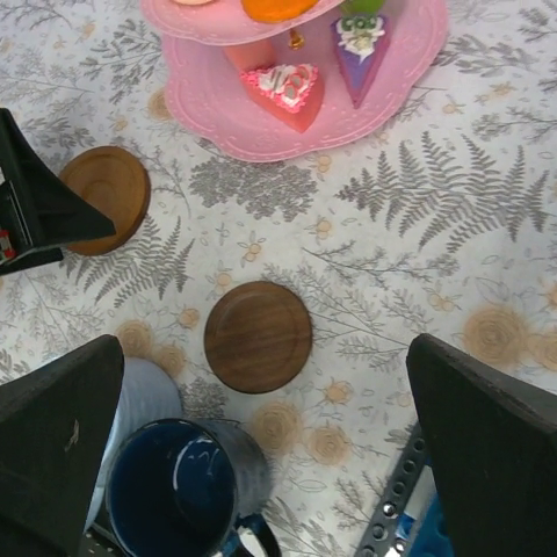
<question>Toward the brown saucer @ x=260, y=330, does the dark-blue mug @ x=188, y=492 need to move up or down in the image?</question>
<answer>up</answer>
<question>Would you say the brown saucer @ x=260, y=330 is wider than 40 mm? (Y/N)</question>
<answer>Y</answer>
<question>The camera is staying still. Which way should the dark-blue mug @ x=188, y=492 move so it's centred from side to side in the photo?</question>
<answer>right</answer>
